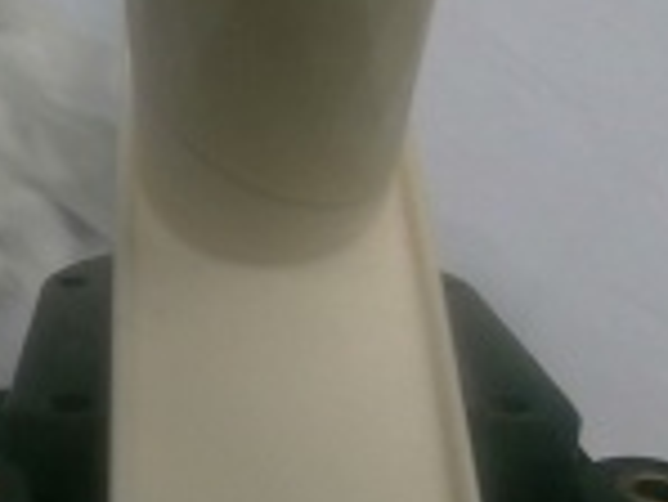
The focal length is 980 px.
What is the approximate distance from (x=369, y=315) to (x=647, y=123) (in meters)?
0.161

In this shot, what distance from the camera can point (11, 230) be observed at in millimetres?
157

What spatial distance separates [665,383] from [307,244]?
12.1cm

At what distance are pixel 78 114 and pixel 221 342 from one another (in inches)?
4.04

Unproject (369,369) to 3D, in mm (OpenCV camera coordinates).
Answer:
(3, 10, 86)

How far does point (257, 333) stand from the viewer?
0.283 feet

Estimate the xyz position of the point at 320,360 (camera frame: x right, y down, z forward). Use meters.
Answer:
(-0.001, 0.010, 0.085)

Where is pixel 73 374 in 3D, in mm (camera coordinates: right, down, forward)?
(-23, 11, 84)

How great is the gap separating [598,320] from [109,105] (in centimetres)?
10.1

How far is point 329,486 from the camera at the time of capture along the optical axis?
7.7cm

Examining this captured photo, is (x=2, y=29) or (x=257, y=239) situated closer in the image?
(x=257, y=239)

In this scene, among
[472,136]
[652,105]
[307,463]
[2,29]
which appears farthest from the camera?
[652,105]

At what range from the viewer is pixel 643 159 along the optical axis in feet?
0.738

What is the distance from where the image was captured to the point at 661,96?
23.9 centimetres

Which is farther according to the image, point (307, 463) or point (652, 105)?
point (652, 105)

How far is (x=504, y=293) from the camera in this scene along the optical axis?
0.623 ft

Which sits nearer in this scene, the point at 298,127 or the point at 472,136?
the point at 298,127

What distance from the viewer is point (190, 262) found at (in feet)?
0.297

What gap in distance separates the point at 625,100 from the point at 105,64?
11.9 centimetres

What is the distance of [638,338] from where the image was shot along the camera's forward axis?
196 mm

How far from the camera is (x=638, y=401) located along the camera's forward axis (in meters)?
0.188

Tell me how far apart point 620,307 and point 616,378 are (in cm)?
1.6

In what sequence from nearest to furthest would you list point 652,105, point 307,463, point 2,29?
point 307,463, point 2,29, point 652,105
